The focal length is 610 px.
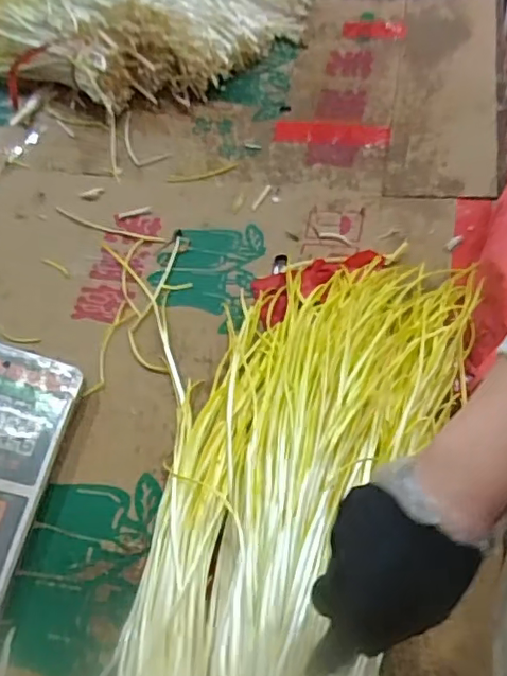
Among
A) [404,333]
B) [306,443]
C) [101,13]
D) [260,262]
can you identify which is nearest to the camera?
[306,443]

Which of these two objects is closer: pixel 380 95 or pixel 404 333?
pixel 404 333

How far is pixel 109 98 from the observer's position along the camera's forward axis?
996 millimetres

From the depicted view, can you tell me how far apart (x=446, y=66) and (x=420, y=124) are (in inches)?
7.11

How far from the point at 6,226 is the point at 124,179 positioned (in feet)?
0.577

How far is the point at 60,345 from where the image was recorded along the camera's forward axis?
770mm

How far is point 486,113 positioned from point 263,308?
487 millimetres

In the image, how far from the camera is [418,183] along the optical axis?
0.875 metres

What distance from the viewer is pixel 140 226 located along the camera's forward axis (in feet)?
2.906

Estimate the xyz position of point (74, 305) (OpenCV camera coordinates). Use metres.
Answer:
(-0.221, -0.038, 0.809)

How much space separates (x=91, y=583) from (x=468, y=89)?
0.887 m

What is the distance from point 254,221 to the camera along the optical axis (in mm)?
863

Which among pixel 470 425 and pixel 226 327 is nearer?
pixel 470 425

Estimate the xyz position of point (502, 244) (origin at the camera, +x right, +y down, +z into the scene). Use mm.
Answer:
(274, -102, 656)

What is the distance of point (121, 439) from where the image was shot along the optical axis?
682 millimetres

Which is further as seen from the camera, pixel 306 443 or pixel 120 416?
pixel 120 416

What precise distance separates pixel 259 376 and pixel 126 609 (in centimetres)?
26.5

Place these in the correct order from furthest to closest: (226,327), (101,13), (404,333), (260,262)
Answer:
1. (101,13)
2. (260,262)
3. (226,327)
4. (404,333)

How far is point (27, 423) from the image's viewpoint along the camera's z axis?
0.657 metres

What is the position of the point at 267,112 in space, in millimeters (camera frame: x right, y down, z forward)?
(28, -364, 1032)

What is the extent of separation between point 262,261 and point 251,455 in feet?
1.089

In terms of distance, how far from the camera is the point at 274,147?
0.971 m

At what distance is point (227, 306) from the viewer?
758 mm
